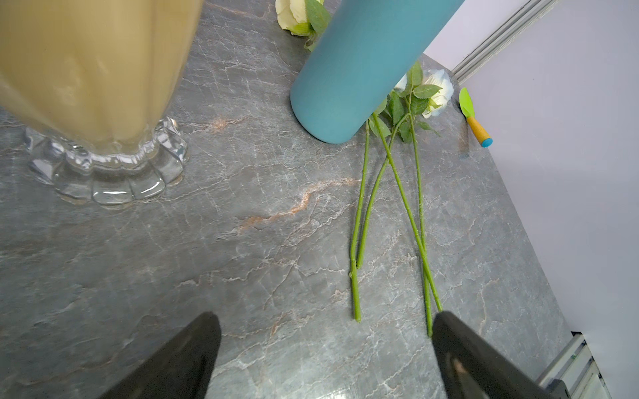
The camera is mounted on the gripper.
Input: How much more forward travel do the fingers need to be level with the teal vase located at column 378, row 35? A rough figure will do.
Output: 17 centimeters forward.
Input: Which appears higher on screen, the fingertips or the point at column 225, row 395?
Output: In the image, the fingertips appear higher than the point at column 225, row 395.
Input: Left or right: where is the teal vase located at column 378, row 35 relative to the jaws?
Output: That's right.
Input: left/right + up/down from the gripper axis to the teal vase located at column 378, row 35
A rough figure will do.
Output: It's 5 centimeters right and 12 centimeters up.
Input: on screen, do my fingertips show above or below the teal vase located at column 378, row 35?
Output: The fingertips appear below the teal vase located at column 378, row 35 in the 2D image.
